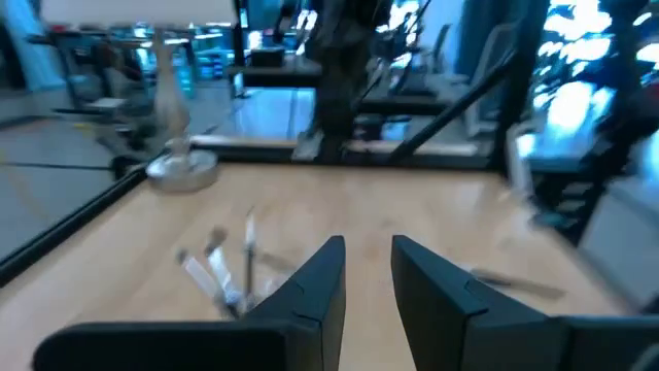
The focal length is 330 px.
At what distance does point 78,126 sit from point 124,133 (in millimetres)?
1684

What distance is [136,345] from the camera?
0.036m

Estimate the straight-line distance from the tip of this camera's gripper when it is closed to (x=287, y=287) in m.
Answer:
0.043

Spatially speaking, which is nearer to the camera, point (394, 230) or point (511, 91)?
point (394, 230)

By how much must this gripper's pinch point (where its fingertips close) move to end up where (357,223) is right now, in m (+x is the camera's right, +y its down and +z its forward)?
(0.031, 0.035, 0.422)

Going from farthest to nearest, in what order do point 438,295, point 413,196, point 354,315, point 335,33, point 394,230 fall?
point 413,196, point 394,230, point 335,33, point 354,315, point 438,295

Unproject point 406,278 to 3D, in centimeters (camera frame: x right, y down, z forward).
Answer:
(2.0, 2.4, 8.8)

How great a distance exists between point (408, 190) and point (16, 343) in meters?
0.569

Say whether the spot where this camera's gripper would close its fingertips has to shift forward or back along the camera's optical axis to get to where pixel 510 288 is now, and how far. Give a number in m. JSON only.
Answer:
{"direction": "forward", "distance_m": 0.293}

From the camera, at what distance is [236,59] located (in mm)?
1080

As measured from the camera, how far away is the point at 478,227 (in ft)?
1.717

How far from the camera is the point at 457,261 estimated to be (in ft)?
1.471

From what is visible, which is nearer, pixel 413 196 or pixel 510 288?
pixel 510 288

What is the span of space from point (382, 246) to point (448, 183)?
0.266 metres

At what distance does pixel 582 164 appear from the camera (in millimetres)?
696

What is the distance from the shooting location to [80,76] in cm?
371.2

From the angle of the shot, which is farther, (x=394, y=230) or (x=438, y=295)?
(x=394, y=230)

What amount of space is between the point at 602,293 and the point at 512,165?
29.1 centimetres

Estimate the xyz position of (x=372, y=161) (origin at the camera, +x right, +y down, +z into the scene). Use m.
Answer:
(0.087, -0.060, 0.724)

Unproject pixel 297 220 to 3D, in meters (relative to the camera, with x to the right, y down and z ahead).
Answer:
(-0.057, 0.050, 0.539)

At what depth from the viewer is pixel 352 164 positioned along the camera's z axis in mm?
734

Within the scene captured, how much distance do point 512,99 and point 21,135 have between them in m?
4.527

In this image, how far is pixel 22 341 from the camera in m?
0.323

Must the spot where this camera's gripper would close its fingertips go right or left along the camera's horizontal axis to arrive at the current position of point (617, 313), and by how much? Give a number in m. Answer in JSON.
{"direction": "right", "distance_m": 0.306}

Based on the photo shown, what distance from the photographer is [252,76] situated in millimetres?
1077

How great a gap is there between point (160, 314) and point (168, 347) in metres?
0.382

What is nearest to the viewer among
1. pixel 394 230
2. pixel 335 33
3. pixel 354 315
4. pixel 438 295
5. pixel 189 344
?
pixel 189 344
